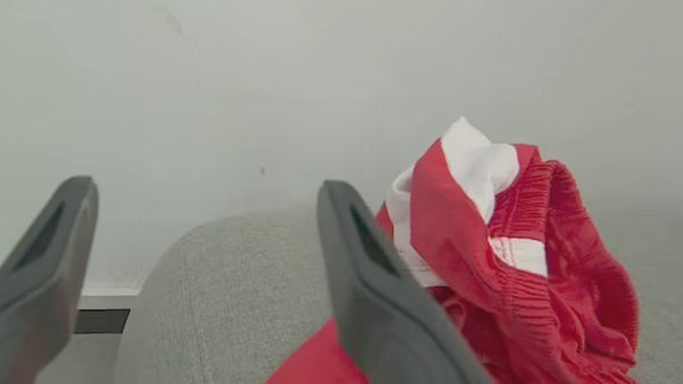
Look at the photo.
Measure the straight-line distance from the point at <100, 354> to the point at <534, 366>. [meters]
Approximately 0.591 m.

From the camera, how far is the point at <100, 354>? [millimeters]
It's 682 mm away.

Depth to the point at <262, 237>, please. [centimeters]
The point at <262, 237> sits about 39.9 cm away.

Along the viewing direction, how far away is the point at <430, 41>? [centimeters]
66.6 cm.

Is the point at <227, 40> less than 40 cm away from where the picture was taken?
no

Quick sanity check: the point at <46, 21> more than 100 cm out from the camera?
no

